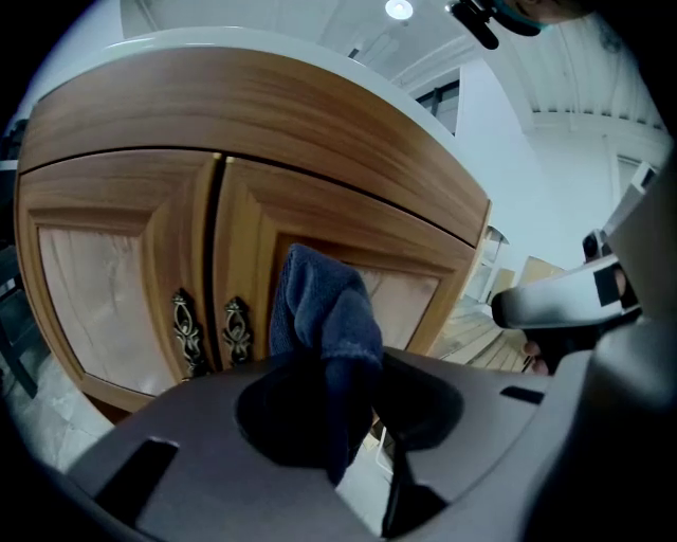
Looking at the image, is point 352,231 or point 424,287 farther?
point 424,287

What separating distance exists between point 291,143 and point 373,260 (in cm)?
9.7

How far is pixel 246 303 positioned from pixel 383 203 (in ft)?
0.38

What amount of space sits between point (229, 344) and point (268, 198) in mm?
102

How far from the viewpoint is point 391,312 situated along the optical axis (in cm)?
16.4

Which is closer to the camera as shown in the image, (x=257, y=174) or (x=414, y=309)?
(x=257, y=174)

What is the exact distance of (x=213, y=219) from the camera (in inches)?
2.78

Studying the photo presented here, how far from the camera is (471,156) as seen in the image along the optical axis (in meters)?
0.13

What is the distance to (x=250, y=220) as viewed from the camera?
79 millimetres

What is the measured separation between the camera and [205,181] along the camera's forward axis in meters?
0.06

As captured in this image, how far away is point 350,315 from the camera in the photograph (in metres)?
0.08

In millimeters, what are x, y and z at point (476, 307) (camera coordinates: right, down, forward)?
(1510, 414, 1424)

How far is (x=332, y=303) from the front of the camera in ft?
0.27

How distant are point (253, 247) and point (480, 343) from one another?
1406 millimetres

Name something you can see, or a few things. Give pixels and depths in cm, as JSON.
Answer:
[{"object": "cloth", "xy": [321, 308], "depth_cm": 8.1}]

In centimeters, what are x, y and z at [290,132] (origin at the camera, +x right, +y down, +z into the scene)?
(-2.7, -7.6, 7.0)

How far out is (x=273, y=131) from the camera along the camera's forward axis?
2.62 inches
